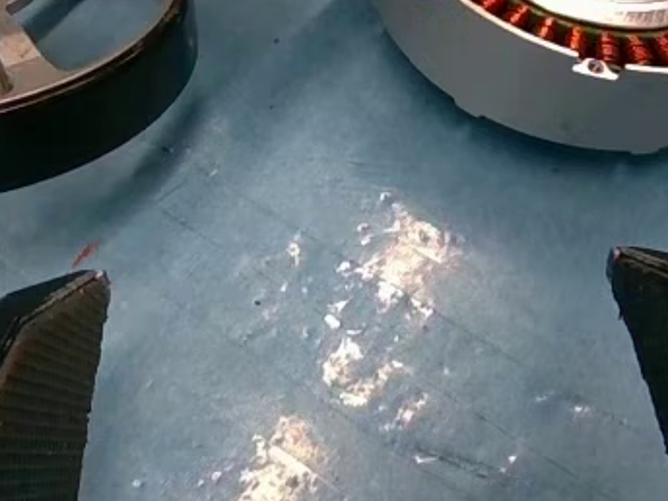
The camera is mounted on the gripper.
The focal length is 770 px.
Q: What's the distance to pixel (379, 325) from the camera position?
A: Roughly 14.2 centimetres.
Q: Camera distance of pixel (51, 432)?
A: That's 8.3 centimetres.
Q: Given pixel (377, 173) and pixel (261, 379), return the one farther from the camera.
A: pixel (377, 173)
